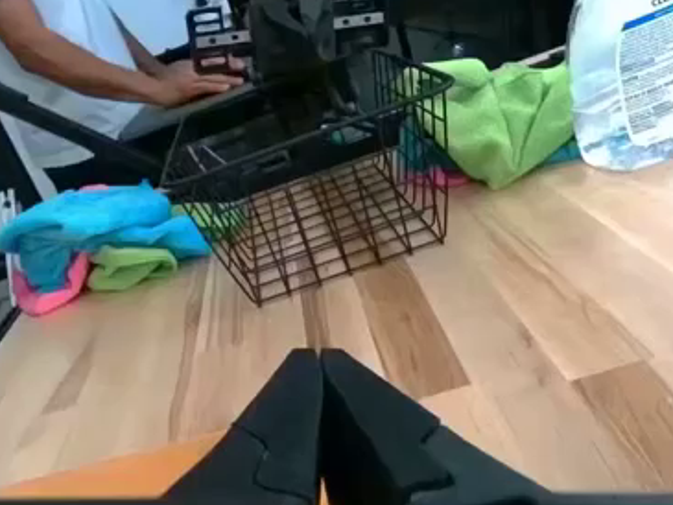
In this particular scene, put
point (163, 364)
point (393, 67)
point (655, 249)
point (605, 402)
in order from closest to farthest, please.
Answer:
point (605, 402) < point (655, 249) < point (163, 364) < point (393, 67)

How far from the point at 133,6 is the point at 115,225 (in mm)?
3319

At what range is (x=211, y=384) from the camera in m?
0.407

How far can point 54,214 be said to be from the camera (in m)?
0.584

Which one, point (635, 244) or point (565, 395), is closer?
point (565, 395)

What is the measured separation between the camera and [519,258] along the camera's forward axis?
44.1 centimetres

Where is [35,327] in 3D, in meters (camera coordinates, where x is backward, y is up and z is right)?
(-0.590, -0.078, -0.314)

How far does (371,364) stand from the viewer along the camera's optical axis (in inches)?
14.93

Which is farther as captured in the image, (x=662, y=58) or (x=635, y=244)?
(x=662, y=58)

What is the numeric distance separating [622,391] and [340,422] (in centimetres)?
26.4

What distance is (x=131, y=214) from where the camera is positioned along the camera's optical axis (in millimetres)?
607

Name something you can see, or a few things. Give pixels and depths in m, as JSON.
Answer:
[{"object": "orange tray", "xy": [118, 470], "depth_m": 0.248}]

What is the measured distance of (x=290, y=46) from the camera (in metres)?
0.496

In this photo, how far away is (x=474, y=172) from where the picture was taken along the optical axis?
1.811ft

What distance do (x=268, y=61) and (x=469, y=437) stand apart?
0.358 meters

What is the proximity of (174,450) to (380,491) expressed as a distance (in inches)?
8.06

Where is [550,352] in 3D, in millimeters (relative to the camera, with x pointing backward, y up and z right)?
(-345, -56, 117)

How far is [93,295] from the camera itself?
62.0cm
